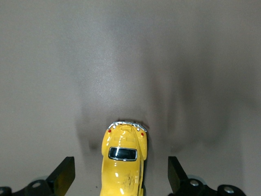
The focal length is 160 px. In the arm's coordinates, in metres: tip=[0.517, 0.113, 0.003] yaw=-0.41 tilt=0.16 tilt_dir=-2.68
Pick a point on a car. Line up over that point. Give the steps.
Car: at (123, 161)
Where the gripper would land: (121, 159)
Offset right in the image ≈ 0.006 m
Offset up in the image ≈ 0.011 m
Image right, in the arm's axes = (cos(yaw), sin(yaw)) = (cos(-0.41), sin(-0.41)) = (0.917, -0.399)
Image up, in the arm's axes = (-sin(yaw), cos(yaw)) = (0.399, 0.917)
Move = offset right × image right + offset up × image up = 0.006 × (0.917, -0.399) + 0.011 × (0.399, 0.917) = (0.010, 0.008) m
Goal = tip + move = (0.517, 0.113) + (0.010, 0.008) = (0.527, 0.121) m
Length of the move = √(0.010² + 0.008²) = 0.013 m
Already lined up (within 0.02 m)? 0.013 < 0.02, so yes
